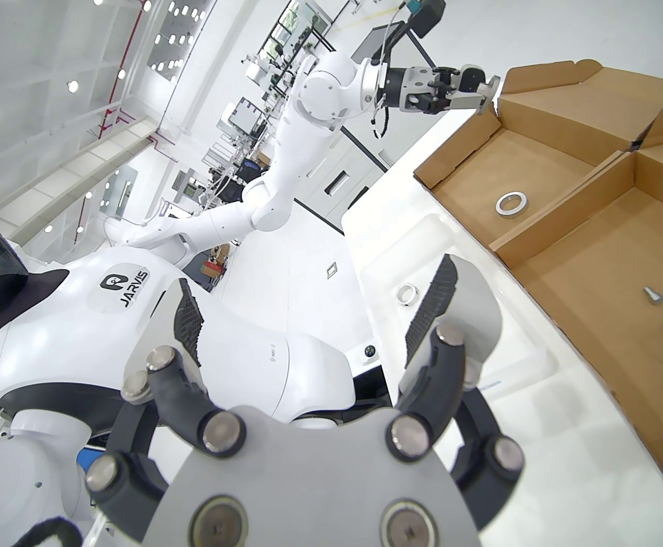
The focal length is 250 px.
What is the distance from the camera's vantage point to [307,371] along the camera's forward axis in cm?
51.8

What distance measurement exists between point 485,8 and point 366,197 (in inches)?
113.53

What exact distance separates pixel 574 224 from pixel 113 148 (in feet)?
21.532

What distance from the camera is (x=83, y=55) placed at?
3615mm

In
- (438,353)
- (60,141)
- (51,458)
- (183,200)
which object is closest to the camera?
(438,353)

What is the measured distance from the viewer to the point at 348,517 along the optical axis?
0.146ft

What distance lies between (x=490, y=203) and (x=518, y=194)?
2.14 inches

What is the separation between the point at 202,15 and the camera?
4062 millimetres

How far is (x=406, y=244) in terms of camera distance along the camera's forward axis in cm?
56.7

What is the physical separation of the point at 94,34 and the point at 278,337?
592.5 centimetres

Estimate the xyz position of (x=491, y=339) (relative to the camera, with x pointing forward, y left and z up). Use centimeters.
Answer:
(7.4, -5.5, -2.3)

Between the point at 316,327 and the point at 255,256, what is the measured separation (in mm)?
2612

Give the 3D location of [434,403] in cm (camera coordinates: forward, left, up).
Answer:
(6.0, -3.0, -3.5)

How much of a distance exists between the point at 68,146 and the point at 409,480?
657.3cm

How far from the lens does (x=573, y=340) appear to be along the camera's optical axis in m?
0.289

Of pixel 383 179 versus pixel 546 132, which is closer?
pixel 546 132

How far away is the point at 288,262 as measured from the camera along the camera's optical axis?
339.2cm

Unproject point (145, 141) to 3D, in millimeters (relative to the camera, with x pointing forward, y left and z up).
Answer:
(5376, 3718, 2739)

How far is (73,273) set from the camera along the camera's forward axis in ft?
1.208

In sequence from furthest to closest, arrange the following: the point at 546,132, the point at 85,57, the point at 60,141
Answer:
the point at 60,141 > the point at 85,57 > the point at 546,132

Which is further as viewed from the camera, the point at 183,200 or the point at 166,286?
the point at 183,200

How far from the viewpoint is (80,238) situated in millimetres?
5290

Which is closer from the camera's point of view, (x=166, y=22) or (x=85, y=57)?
(x=85, y=57)
